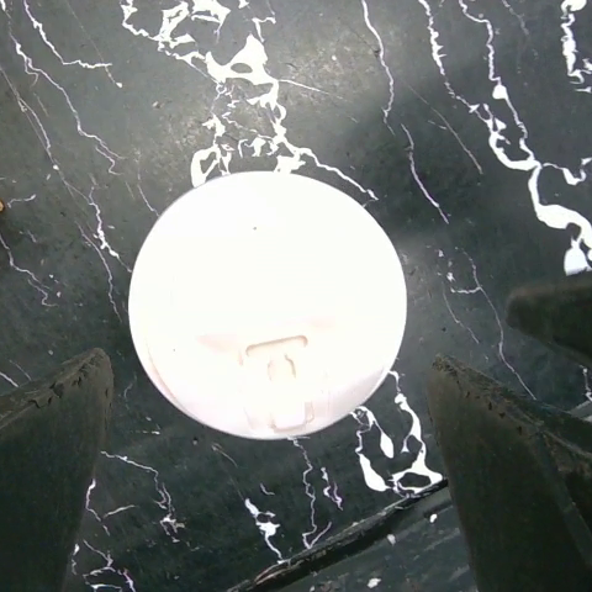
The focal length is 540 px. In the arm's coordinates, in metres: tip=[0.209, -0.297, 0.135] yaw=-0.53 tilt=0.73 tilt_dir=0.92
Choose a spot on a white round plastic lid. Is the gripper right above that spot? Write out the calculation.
White round plastic lid: pixel (269, 284)
Spot straight below the gripper: (262, 349)
Gap right in the image ≈ 0.002 m
Gap up in the image ≈ 0.020 m
Image right, in the arm's axes = (cos(yaw), sin(yaw)) = (cos(-0.53), sin(-0.53)) = (0.863, -0.506)
Image up, in the arm's axes = (-sin(yaw), cos(yaw)) = (0.506, 0.863)
Move = gap right * image right + gap up * image up = 0.002 * (0.863, -0.506) + 0.020 * (0.506, 0.863) = (0.012, 0.016) m
New position = tip + move = (0.209, -0.297) + (0.012, 0.016) = (0.221, -0.281) m
Length of the move = sqrt(0.012^2 + 0.016^2) = 0.02000 m
Lined up (within 0.02 m)? 0.02000 >= 0.02, so no
